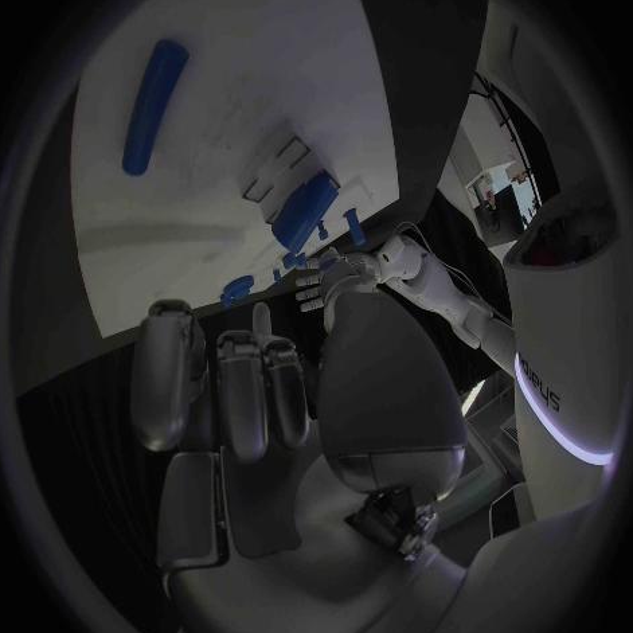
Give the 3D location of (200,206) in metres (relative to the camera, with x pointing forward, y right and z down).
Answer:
(0.114, -0.091, -0.070)

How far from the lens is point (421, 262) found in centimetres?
39.9

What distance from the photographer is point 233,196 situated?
0.417 ft

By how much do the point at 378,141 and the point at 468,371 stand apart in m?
1.575

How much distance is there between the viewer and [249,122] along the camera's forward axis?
7.7cm

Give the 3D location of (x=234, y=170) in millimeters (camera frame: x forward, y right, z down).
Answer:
(104, -58, -83)

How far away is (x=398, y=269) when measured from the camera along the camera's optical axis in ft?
1.297

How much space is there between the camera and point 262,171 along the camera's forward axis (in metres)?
0.105

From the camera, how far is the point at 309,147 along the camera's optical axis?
10.2cm

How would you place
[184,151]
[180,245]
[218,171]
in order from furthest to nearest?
1. [180,245]
2. [218,171]
3. [184,151]

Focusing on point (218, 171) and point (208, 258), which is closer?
point (218, 171)

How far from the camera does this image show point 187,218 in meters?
0.115

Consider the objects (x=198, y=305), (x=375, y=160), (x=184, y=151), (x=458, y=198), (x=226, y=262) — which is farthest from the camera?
(x=458, y=198)

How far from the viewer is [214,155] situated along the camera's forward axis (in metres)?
0.084

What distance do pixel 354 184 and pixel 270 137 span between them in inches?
4.97

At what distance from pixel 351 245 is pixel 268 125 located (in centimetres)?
43.2

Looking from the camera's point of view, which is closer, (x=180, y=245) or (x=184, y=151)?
(x=184, y=151)

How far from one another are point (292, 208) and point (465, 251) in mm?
1450

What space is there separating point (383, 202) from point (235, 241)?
254mm

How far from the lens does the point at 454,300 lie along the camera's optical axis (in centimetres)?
41.9

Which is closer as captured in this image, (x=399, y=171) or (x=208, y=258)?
(x=208, y=258)

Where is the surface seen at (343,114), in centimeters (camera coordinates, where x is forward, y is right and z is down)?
(9.8, 2.0, -11.6)

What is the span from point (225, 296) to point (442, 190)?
1534 millimetres
